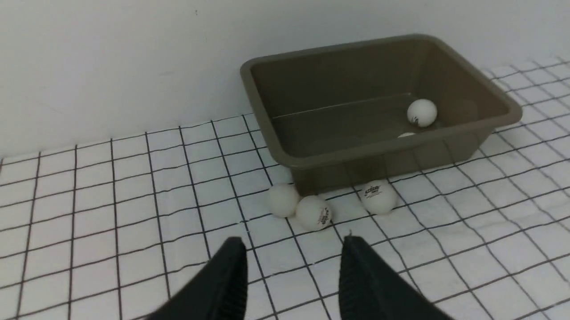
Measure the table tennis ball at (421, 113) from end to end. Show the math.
Actual size ≈ 4.0 cm
Edges: (407, 113), (437, 113)
Apparent size = 437 - 407 = 30 px
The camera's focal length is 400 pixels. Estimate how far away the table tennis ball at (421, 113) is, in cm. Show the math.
Distance from the camera = focal length · actual size / apparent size = 400 · 4.0 / 30 = 53.3 cm
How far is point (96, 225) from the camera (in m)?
0.473
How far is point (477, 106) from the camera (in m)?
0.521
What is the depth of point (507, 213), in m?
0.455
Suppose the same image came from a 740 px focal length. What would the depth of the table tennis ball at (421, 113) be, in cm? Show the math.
Distance from the camera = focal length · actual size / apparent size = 740 · 4.0 / 30 = 98.7 cm
